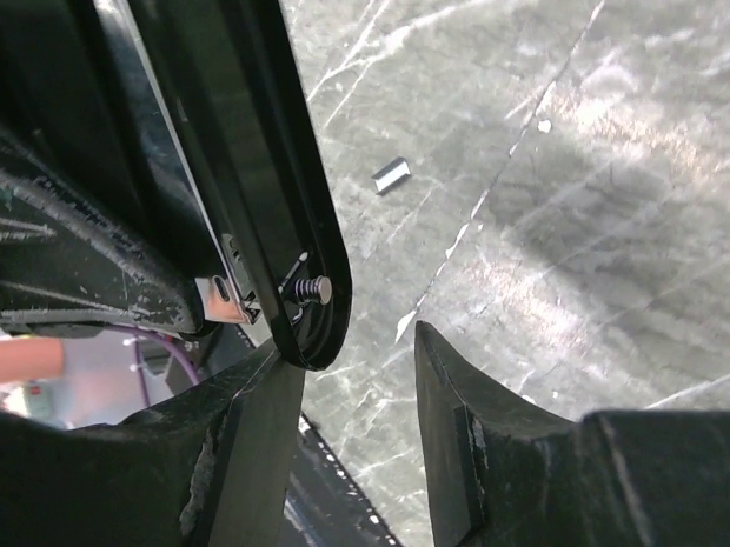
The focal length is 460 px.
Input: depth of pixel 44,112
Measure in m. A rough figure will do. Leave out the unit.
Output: 0.10
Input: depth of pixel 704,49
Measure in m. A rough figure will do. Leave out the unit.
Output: 0.19
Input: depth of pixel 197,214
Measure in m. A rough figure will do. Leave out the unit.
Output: 0.11
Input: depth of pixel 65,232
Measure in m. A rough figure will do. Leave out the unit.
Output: 0.10
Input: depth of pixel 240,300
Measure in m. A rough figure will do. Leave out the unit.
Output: 0.11
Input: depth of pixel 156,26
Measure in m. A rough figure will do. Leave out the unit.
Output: 0.07
